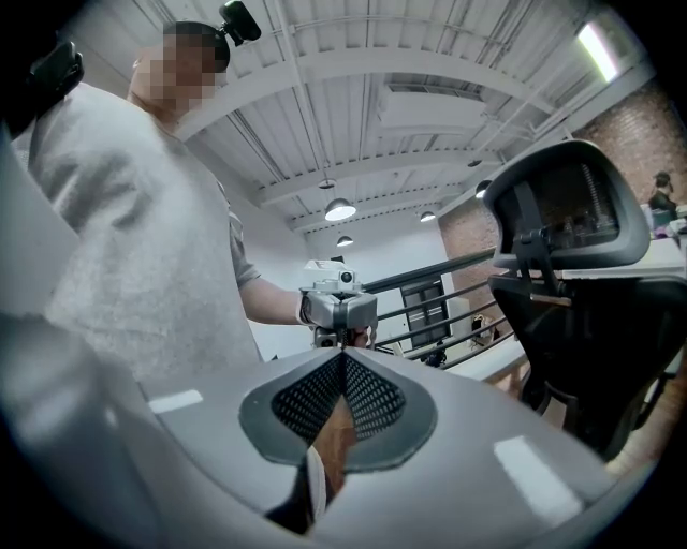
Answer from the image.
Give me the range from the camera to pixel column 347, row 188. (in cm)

~352.2cm.

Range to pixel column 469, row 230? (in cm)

~452.2cm.

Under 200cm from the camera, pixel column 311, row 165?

No.

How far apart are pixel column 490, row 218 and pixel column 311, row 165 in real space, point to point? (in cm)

~477.3cm.

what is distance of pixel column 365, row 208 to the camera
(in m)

~4.452m.

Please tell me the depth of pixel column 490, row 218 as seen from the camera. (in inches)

~140.2in.

